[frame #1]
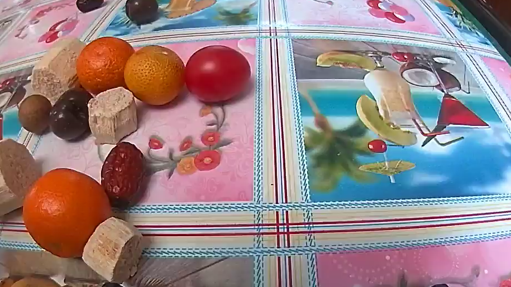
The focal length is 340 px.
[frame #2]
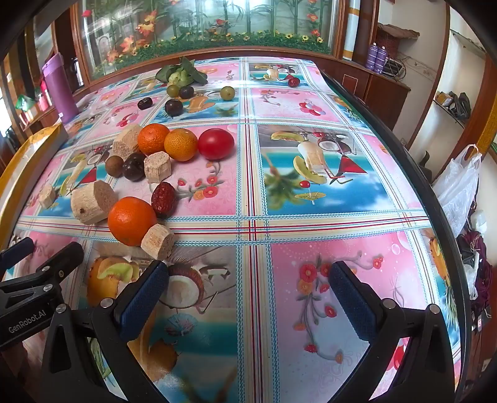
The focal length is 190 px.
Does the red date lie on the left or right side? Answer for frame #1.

Left

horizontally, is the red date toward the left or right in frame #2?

Left

